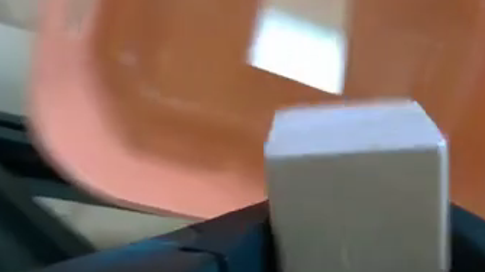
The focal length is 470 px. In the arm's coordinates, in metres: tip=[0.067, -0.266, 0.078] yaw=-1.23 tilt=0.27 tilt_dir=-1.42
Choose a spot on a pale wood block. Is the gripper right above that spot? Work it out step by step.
Pale wood block: at (356, 167)
Going straight down, the gripper lands at: (357, 222)
Gap right in the picture ≈ -0.009 m
Gap up in the picture ≈ 0.026 m
Picture right, in the arm's axes = (cos(yaw), sin(yaw)) = (cos(-1.23), sin(-1.23)) = (0.334, -0.942)
Picture up, in the arm's axes = (-sin(yaw), cos(yaw)) = (0.942, 0.334)
Move = gap right × picture right + gap up × picture up = -0.009 × (0.334, -0.942) + 0.026 × (0.942, 0.334) = (0.021, 0.017) m
New position = tip + move = (0.067, -0.266) + (0.021, 0.017) = (0.088, -0.249) m
Length of the move = √(0.021² + 0.017²) = 0.027 m
Lined up (within 0.02 m)? 0.027 ≥ 0.02, so no
